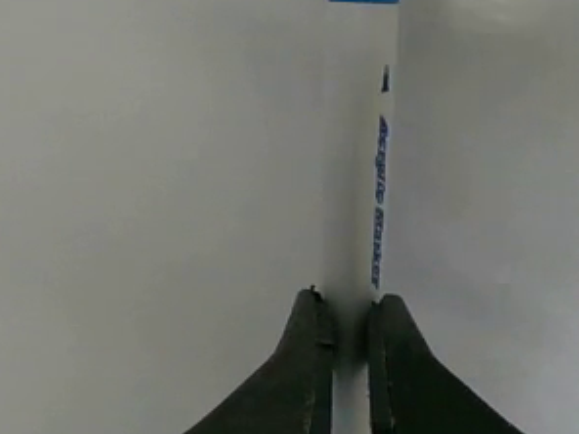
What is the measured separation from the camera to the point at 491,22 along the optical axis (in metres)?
0.18

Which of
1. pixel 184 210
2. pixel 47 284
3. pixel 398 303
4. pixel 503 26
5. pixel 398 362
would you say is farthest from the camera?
pixel 47 284

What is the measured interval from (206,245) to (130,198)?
2.7cm

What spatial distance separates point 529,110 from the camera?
18.7 cm

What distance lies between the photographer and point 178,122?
8.66 inches

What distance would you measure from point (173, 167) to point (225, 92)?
2.8 centimetres

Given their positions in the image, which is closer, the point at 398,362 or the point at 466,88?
the point at 398,362

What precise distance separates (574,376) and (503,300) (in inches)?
1.14

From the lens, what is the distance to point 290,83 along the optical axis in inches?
8.10

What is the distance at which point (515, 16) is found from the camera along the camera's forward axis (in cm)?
18.1

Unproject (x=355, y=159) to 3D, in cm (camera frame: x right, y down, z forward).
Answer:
(1.2, -1.0, 13.7)

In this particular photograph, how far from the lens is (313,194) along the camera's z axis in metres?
0.21

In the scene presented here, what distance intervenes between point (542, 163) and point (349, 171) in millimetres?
75

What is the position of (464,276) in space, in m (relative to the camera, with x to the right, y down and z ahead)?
(0.048, 0.016, 0.206)

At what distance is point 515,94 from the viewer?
0.19 m

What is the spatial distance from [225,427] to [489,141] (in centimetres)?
12.9

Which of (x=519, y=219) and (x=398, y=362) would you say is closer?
(x=398, y=362)

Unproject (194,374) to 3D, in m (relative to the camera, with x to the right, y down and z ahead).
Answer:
(-0.029, 0.049, 0.246)

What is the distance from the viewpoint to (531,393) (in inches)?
8.29

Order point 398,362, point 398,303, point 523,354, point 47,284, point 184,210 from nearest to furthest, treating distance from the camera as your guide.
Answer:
point 398,362 < point 398,303 < point 523,354 < point 184,210 < point 47,284

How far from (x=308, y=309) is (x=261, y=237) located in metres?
0.09

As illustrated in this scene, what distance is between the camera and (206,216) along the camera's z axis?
22.7 centimetres

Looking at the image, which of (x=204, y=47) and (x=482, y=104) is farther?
(x=204, y=47)
